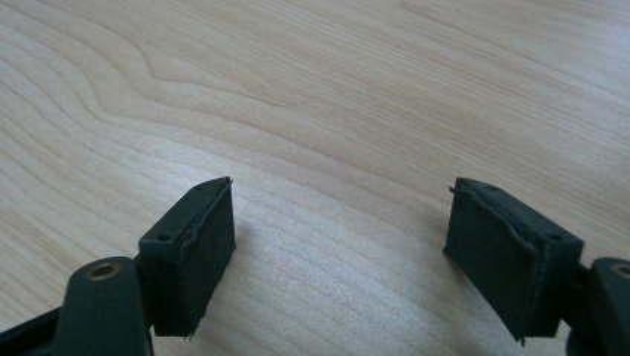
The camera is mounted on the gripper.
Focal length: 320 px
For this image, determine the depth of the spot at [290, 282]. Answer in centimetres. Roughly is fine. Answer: 10 centimetres
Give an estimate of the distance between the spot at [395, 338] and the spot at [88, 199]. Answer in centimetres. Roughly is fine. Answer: 11 centimetres
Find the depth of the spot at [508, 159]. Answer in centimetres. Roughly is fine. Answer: 12 centimetres
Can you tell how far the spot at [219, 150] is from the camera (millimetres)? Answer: 123 millimetres
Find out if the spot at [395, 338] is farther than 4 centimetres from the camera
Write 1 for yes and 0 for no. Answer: 1
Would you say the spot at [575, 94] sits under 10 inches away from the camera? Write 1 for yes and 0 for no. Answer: 1
